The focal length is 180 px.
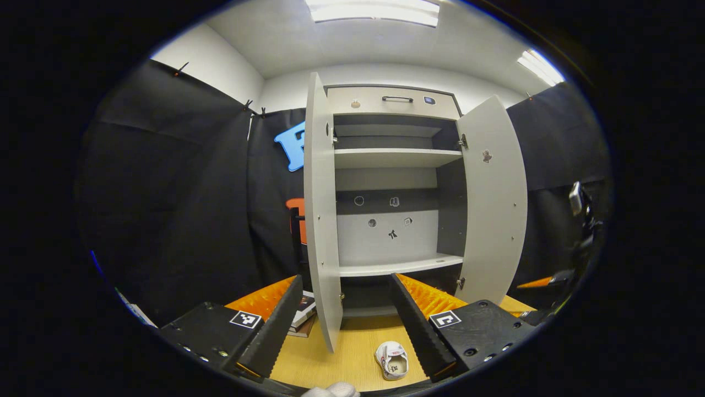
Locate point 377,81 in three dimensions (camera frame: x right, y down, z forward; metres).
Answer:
(0.246, -1.257, 1.264)

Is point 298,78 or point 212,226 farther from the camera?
point 298,78

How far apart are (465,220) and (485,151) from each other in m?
0.29

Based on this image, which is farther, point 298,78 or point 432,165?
point 298,78

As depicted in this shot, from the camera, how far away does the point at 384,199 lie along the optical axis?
2.417 feet

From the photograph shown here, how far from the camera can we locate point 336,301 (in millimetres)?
388

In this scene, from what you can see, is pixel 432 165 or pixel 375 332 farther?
pixel 432 165

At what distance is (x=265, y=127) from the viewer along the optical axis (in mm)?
921

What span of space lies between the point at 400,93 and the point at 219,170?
0.89 m

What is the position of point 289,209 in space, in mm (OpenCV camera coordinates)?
(-337, 53, 929)

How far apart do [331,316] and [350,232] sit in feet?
1.48

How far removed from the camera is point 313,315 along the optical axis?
1.939ft

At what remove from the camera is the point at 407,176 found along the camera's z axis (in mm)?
740

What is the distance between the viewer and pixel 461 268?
1.665 feet

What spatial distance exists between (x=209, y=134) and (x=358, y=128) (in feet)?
2.35

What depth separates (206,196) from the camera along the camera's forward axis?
60.7 centimetres

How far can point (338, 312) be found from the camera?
0.41m

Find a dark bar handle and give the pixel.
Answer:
(397, 100)

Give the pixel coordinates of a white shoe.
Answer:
[393, 360]
